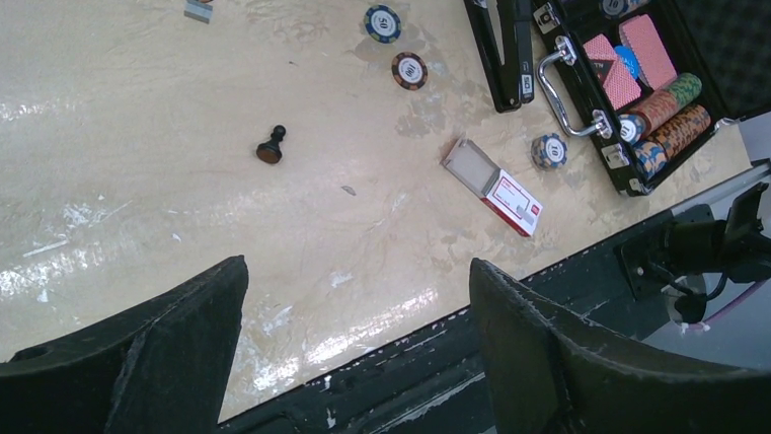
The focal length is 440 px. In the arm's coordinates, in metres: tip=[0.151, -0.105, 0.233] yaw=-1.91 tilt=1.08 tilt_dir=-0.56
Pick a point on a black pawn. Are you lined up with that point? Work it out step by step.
Black pawn: pixel (268, 152)
Going straight down, the gripper lands at: (259, 274)
Gap right in the picture ≈ 0.000 m
Gap up in the picture ≈ 0.097 m
Picture right, in the arm's axes = (cos(yaw), sin(yaw)) = (cos(-1.91), sin(-1.91)) = (-0.333, -0.943)
Picture up, in the arm's axes = (-sin(yaw), cos(yaw)) = (0.943, -0.333)
Move = gap right × picture right + gap up × picture up = 0.000 × (-0.333, -0.943) + 0.097 × (0.943, -0.333) = (0.091, -0.032) m
New position = tip + move = (0.151, -0.105) + (0.091, -0.032) = (0.242, -0.137) m
Distance to move = √(0.091² + (-0.032)²) = 0.096 m
Lined up (within 0.02 m)? 0.096 ≥ 0.02, so no
